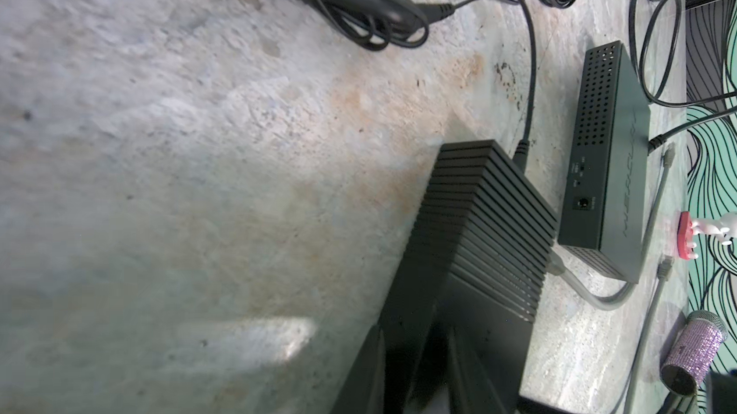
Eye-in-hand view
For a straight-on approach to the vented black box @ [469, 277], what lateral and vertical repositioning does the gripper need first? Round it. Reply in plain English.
2 cm right and 1 cm up, then it's aligned.

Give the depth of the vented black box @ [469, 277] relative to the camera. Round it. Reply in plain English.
I'd say 10 cm.

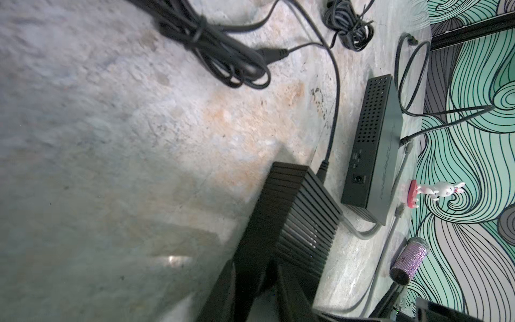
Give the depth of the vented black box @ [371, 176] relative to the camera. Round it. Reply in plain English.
I'd say 20 cm.

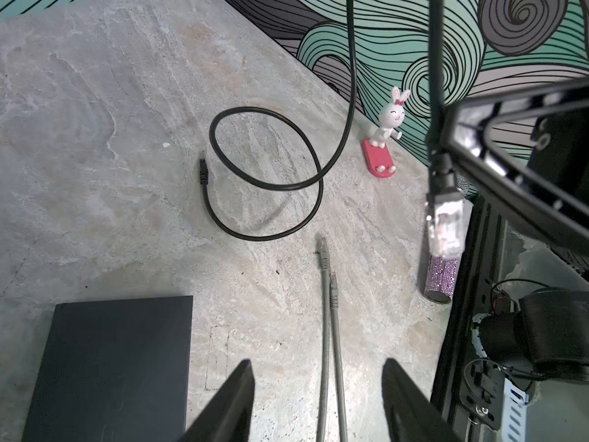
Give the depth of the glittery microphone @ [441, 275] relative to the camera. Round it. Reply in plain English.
I'd say 36 cm.

